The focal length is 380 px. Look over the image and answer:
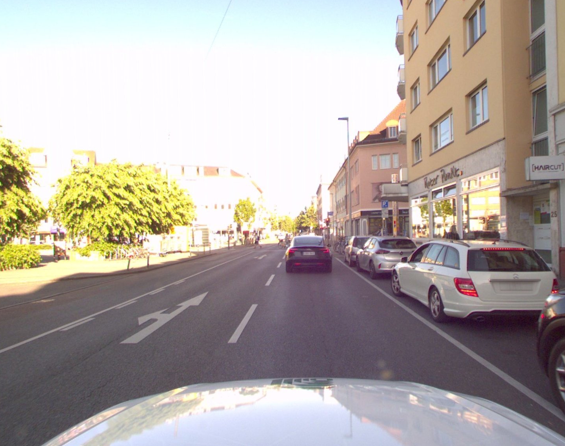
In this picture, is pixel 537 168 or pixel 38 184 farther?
pixel 38 184

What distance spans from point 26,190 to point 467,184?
21468 mm

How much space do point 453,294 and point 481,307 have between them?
43 cm

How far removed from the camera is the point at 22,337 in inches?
248

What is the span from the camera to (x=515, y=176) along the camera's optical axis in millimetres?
12194

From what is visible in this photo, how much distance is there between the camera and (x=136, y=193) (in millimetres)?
27672

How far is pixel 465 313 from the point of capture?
5.65m

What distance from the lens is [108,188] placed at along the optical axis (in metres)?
25.8

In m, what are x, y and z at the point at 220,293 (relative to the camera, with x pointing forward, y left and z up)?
(9.89, 1.60, -1.82)

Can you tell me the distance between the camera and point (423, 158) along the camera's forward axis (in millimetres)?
20478

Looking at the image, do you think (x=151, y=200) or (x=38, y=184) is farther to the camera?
(x=151, y=200)

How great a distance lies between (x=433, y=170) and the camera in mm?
18892

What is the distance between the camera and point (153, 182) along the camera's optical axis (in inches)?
1237

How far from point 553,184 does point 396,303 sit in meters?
5.66

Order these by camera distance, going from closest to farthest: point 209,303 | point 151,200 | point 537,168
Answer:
point 209,303
point 537,168
point 151,200

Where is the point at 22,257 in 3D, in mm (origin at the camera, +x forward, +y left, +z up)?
(19314, 12841, -1703)

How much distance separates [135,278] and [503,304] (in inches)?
542

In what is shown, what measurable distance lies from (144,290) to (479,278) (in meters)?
9.28

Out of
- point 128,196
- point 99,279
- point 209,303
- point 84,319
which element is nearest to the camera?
point 84,319

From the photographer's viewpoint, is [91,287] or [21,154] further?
[21,154]

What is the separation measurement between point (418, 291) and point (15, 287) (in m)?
13.5

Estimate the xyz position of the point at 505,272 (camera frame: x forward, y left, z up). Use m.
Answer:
(5.57, -3.37, -0.75)

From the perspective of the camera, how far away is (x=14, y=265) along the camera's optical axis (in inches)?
748
